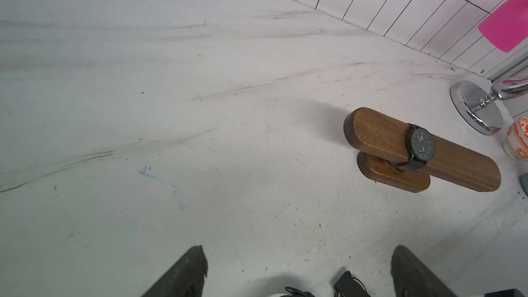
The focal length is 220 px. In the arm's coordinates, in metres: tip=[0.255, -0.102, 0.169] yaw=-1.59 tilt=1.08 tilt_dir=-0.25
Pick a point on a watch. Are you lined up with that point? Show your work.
Watch: at (418, 141)
Going straight down, the gripper lands at: (231, 269)
Offset right in the picture ≈ 0.191 m
Offset up in the picture ≈ 0.127 m
Picture right, in the arm's axes = (cos(yaw), sin(yaw)) = (cos(-1.59), sin(-1.59)) = (-0.019, -1.000)
Picture up, in the arm's axes = (-sin(yaw), cos(yaw)) = (1.000, -0.019)
Move = offset right × picture right + offset up × picture up = 0.191 × (-0.019, -1.000) + 0.127 × (1.000, -0.019) = (0.123, -0.193) m
Target = tip + move = (0.255, -0.102) + (0.123, -0.193) = (0.378, -0.295) m
Length of the move = √(0.123² + (-0.193)²) = 0.229 m
Lined up (within 0.02 m)? 0.229 ≥ 0.02, so no
